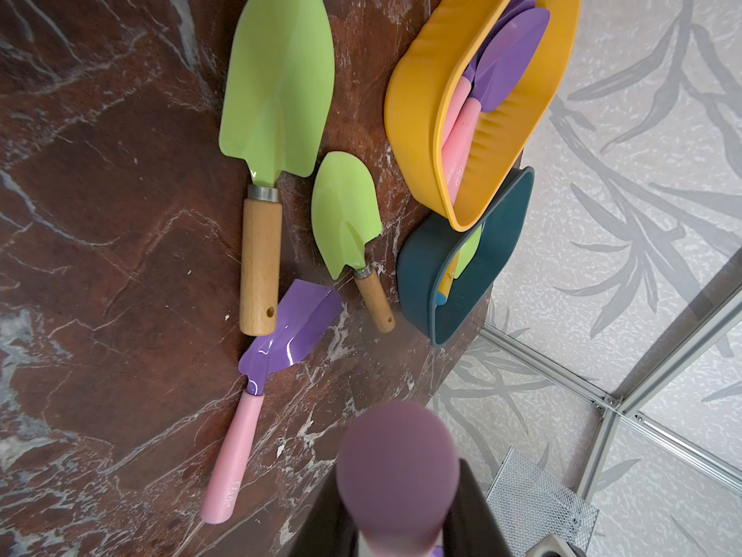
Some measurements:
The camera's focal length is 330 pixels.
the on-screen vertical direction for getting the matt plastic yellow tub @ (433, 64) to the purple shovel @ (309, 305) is down
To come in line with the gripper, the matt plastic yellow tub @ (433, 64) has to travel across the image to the left.
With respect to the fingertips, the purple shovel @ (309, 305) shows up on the left side of the frame.
